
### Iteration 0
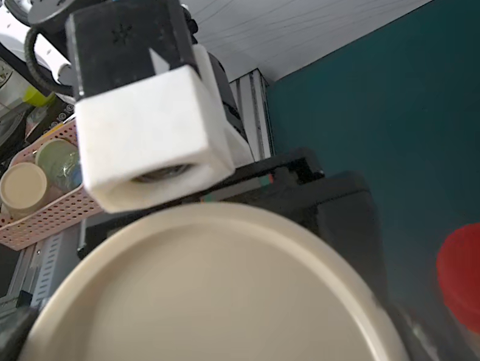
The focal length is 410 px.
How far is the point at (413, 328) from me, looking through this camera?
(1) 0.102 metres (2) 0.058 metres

(1)

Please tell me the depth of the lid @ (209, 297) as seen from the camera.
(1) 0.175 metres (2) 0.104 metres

(2)

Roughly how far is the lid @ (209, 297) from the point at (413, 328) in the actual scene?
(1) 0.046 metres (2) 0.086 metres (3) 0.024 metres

(1)

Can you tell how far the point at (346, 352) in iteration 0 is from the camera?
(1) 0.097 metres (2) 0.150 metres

(1)


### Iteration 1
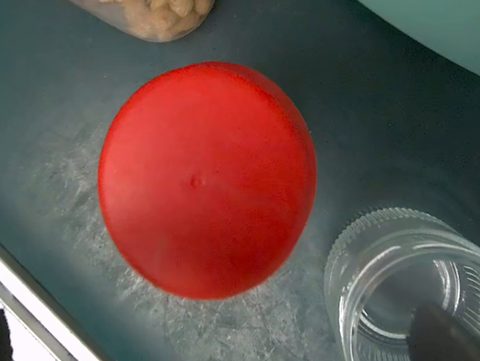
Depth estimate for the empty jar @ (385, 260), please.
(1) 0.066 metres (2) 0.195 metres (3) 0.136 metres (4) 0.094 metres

(2)


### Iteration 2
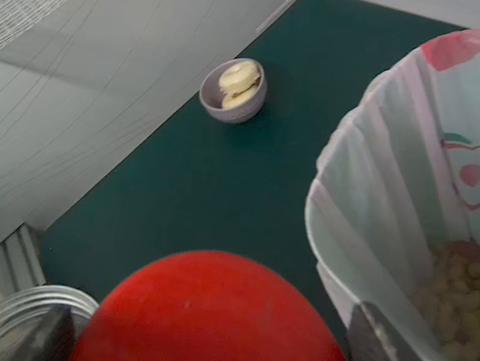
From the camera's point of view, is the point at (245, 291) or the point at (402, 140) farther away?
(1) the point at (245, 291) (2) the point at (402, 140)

(2)

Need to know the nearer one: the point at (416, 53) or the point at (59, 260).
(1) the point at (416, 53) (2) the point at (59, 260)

(1)


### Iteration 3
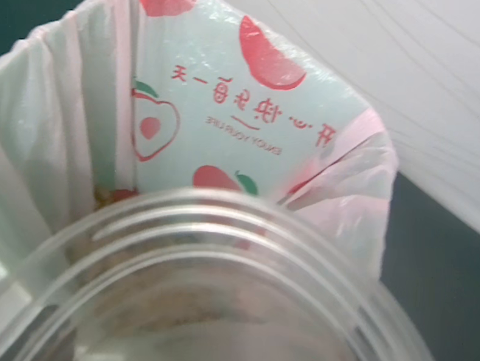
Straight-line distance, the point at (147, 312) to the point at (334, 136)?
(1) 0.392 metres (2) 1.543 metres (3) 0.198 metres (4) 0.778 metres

(3)

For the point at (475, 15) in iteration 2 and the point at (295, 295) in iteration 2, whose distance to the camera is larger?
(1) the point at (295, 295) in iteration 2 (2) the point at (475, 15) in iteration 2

(2)

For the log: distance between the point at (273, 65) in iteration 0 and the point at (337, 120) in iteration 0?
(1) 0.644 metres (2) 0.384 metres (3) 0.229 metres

(3)

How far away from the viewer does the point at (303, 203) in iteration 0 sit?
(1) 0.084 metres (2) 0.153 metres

(2)

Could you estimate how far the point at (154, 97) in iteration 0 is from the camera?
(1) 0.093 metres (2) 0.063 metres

(1)

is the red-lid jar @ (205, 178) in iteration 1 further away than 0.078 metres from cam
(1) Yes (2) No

(1)

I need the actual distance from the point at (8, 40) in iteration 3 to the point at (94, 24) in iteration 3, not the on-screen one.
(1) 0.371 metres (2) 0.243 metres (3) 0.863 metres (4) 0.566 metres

(1)

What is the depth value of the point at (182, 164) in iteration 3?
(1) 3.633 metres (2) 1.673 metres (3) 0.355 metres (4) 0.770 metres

(3)

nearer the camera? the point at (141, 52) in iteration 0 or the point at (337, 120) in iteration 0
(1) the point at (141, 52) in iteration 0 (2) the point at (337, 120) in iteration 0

(1)

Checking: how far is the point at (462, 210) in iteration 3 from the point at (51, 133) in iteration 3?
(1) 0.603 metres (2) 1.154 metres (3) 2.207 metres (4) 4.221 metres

(1)

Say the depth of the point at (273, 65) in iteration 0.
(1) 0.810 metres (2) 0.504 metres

(1)

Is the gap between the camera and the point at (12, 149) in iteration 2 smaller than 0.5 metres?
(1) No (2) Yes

(1)

